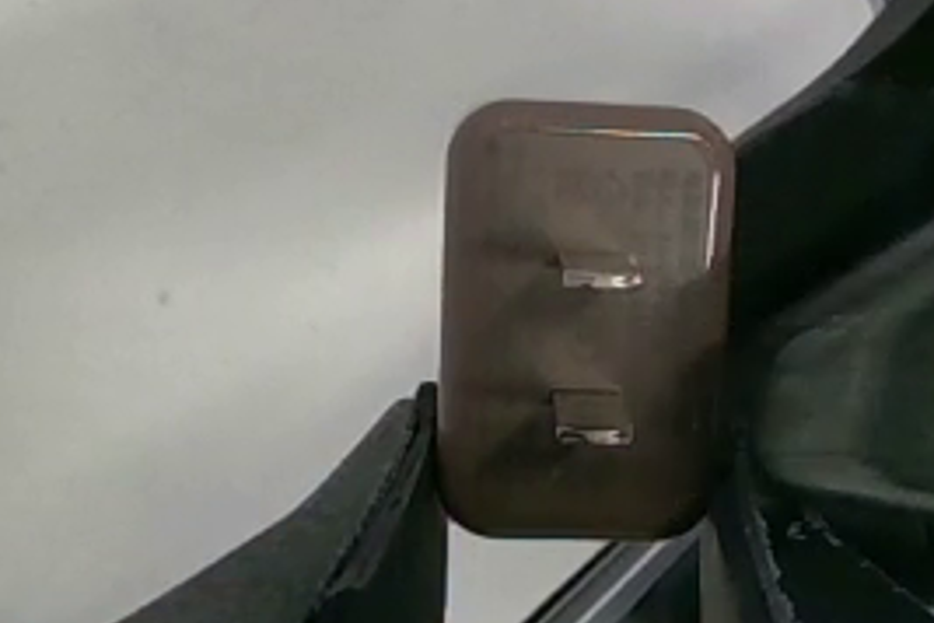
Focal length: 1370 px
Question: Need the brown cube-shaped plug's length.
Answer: 0.039 m

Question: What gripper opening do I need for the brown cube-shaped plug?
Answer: 0.026 m

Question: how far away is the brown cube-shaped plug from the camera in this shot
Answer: 0.124 m

